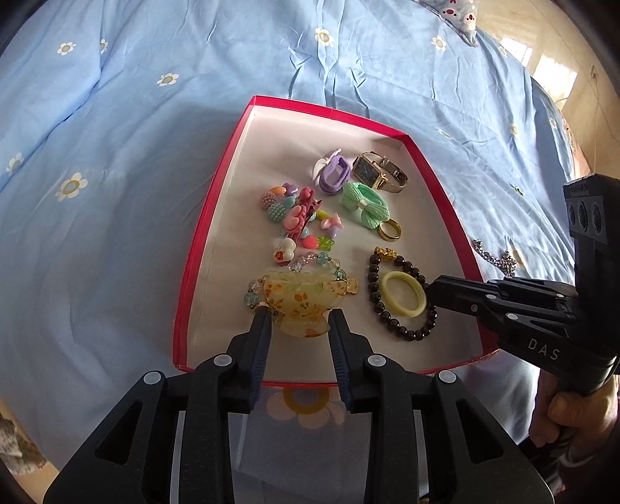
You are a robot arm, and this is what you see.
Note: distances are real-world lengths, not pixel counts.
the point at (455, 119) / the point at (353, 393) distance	0.623 metres
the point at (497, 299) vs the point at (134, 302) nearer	the point at (497, 299)
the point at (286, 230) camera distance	0.156 metres
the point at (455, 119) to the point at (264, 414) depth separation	0.305 metres
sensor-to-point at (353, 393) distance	0.066 metres
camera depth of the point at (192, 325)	0.115 metres
